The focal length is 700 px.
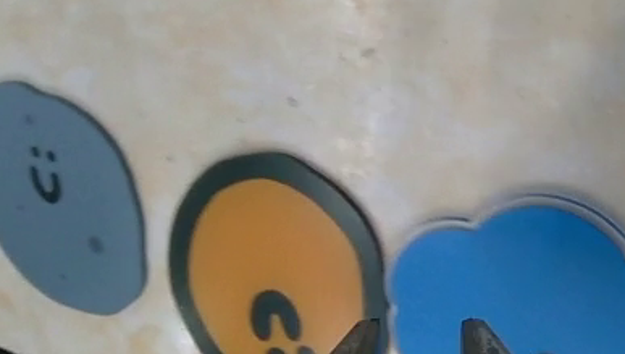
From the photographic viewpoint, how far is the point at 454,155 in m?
0.180

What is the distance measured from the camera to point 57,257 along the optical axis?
27.8 cm

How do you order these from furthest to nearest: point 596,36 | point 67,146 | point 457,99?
point 67,146 → point 457,99 → point 596,36

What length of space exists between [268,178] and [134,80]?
0.177 ft

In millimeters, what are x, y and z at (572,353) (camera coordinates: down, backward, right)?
(47, -176, 69)

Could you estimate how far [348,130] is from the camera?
0.195 m

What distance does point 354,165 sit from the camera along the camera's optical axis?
197 millimetres

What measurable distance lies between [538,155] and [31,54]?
0.173 metres

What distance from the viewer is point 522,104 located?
0.543 ft

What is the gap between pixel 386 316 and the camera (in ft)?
0.677

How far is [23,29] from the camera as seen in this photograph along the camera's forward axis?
251 millimetres

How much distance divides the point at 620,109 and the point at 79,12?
16.6cm

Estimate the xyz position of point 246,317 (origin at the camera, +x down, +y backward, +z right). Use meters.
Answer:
(0.047, -0.237, -0.021)

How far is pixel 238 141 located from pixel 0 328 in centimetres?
16.7

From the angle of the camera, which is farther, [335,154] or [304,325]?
[304,325]

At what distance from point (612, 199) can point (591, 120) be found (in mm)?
20

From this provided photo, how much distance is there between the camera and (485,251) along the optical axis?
7.16 inches

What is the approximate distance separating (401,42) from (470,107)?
0.079 feet

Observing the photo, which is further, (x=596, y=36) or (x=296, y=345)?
(x=296, y=345)

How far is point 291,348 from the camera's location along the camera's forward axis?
230 millimetres

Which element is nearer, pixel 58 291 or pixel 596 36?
pixel 596 36

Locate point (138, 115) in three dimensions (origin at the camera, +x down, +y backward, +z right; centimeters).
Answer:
(-1.9, -23.6, -5.3)

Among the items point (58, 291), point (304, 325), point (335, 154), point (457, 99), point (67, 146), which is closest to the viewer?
point (457, 99)
